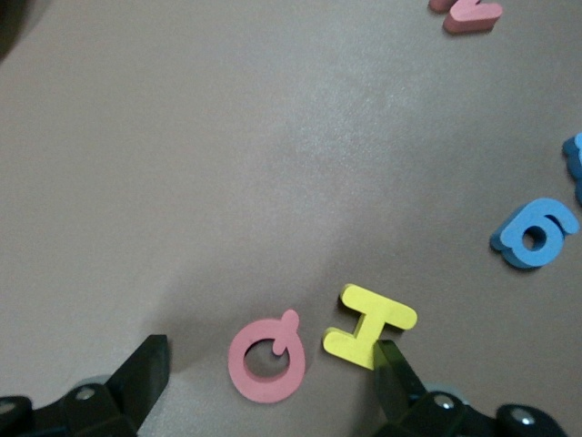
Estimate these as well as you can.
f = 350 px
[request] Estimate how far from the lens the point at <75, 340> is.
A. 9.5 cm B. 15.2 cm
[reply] B.
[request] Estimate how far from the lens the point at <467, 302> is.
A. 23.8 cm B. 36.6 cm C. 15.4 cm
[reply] C.
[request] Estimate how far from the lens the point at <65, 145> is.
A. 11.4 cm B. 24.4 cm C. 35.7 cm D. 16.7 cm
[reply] D.
